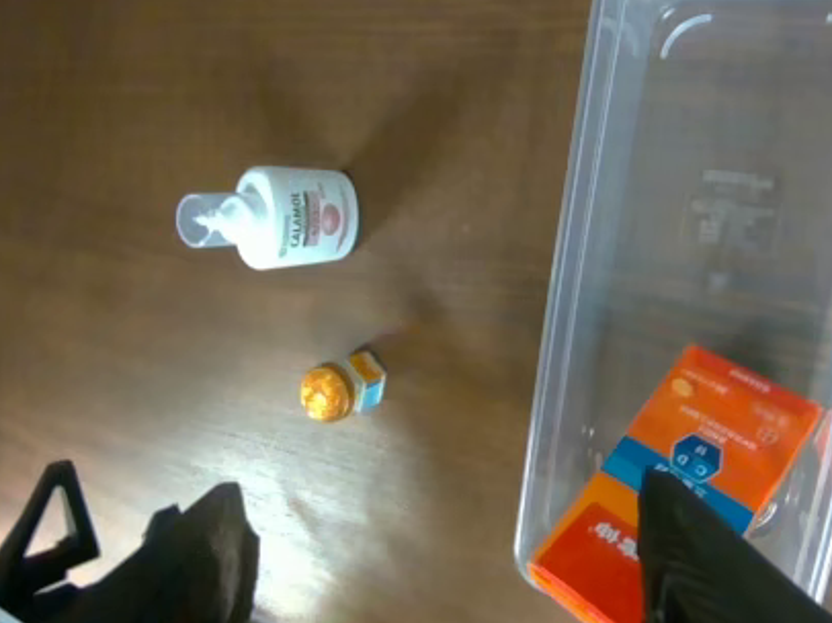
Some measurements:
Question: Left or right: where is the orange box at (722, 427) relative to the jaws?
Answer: Right.

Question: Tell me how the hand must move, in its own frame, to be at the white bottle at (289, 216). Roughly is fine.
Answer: Left 8 centimeters, down 7 centimeters and forward 31 centimeters.

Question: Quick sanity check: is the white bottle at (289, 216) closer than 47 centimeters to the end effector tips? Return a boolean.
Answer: True

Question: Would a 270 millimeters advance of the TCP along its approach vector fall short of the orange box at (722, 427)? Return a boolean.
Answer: False

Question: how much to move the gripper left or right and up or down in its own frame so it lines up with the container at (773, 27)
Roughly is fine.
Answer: Right 19 centimeters and up 5 centimeters.

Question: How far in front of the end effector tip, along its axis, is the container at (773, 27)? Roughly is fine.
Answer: Roughly 30 centimeters.

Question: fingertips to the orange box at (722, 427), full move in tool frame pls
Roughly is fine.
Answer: Right 14 centimeters, down 12 centimeters and forward 18 centimeters.

